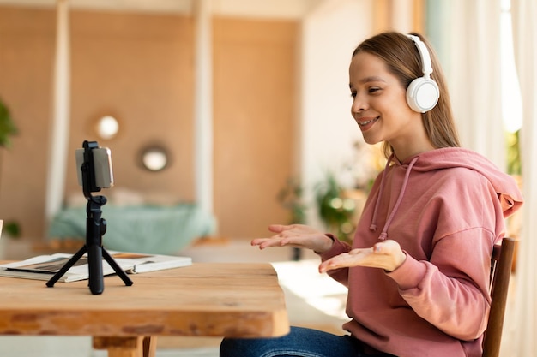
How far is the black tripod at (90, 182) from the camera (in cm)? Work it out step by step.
Opposite edges: (86, 141), (53, 286)
Real size parallel to the image plane: about 27.8 cm
Size in pixels = sqrt((86 - 53)^2 + (286 - 141)^2) = 149 px
Focal length: about 640 px
Depth = focal length * real size / size in pixels = 640 * 27.8 / 149 = 119.4 cm
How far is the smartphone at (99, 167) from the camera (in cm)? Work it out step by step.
Opposite edges: (100, 146), (100, 188)
Real size parallel to the image plane: about 7.7 cm
Size in pixels = 188 - 146 = 42 px
Depth = focal length * real size / size in pixels = 640 * 7.7 / 42 = 117.3 cm
